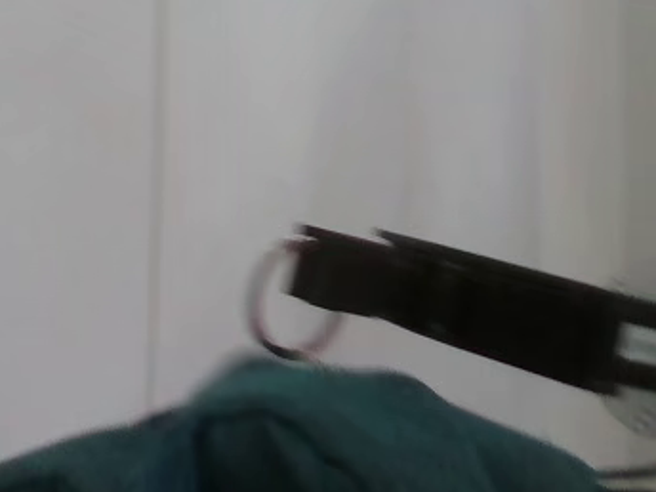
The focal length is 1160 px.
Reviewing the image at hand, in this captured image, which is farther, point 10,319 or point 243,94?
point 243,94

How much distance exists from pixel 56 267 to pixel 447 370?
508 millimetres

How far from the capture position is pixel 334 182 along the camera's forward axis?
87.8 centimetres

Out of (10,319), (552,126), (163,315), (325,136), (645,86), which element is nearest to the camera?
(10,319)

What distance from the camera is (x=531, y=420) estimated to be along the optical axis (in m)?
1.217

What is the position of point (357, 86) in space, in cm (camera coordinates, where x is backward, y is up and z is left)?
(-91.5, 12.6, -2.3)

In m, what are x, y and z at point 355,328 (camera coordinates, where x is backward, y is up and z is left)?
(-0.896, -0.064, -0.021)

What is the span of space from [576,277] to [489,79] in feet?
1.046

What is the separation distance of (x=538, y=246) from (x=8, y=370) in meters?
0.787

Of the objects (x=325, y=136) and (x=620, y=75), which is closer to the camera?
(x=325, y=136)

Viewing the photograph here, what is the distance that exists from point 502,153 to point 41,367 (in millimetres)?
686

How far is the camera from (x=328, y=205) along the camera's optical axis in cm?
86.8

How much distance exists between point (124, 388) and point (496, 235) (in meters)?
0.580

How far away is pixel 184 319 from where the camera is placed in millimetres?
708

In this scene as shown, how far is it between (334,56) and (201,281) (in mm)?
248

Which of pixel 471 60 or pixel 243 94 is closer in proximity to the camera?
pixel 243 94

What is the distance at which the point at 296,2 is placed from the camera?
0.838 metres

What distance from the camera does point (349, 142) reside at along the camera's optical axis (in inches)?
35.51

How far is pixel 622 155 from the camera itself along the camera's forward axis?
5.119ft

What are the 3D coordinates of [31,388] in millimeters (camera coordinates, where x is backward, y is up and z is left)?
(-593, -73, 152)

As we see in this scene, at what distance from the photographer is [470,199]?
1103 mm

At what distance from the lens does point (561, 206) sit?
52.55 inches

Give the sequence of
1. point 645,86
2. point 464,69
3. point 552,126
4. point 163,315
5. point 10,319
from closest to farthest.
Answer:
point 10,319 < point 163,315 < point 464,69 < point 552,126 < point 645,86
